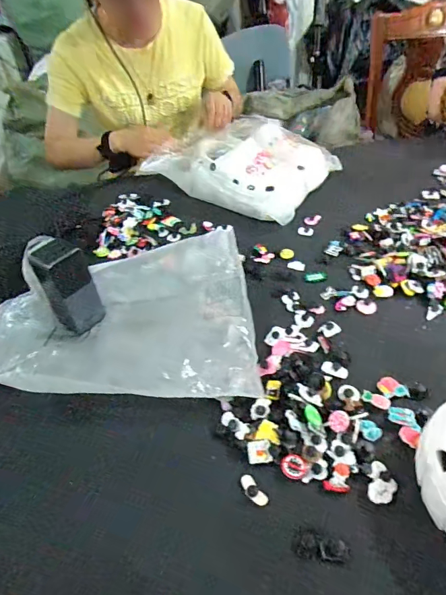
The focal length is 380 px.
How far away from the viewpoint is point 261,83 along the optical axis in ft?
6.677

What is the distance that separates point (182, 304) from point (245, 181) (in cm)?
27.8

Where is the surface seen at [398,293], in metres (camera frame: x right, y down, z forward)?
(0.259, -0.006, 0.568)

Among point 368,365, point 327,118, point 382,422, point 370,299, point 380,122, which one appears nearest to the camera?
point 382,422

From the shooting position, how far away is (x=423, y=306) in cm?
54.6

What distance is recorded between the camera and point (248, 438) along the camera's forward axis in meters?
0.420

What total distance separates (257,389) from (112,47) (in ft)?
2.709

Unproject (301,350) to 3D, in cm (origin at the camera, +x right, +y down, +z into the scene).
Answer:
(10.3, 6.9, 50.3)

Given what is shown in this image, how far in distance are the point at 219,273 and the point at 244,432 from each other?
24.7 cm

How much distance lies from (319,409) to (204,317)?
204 mm

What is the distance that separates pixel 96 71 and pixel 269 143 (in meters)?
0.480

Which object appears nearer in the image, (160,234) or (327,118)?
(160,234)

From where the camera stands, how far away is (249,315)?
52.3 centimetres

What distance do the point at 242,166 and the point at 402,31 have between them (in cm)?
105.8

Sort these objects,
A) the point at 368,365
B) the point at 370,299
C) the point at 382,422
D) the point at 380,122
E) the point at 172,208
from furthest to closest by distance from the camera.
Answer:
the point at 380,122, the point at 172,208, the point at 370,299, the point at 368,365, the point at 382,422

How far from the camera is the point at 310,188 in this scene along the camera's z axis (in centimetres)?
73.6

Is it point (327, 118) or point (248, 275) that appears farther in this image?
point (327, 118)

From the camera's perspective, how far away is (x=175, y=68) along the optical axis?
93.0 cm

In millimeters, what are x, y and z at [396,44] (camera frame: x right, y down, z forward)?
(602, -878, 1337)

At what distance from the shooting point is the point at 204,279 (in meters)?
0.588

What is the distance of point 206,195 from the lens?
2.617ft

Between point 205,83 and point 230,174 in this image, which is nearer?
point 230,174

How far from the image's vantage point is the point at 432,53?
1.288 meters
